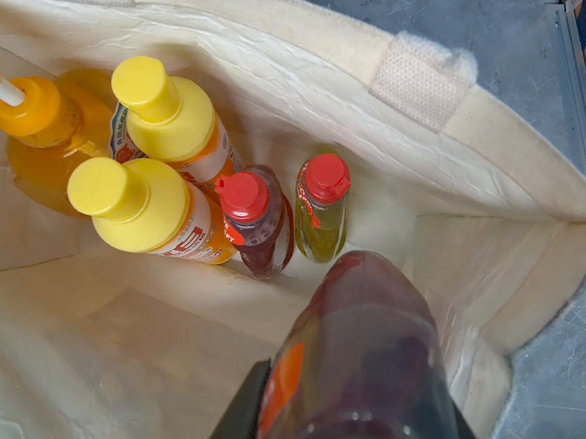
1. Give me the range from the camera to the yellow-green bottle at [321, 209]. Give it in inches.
The depth is 9.6 in.
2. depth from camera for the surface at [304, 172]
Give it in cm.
It's about 23.1 cm away.
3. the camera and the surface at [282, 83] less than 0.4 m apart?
Yes.
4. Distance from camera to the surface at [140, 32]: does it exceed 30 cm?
No.
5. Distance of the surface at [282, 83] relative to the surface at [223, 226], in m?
0.141 m
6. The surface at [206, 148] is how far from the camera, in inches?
It's 9.8 in away.
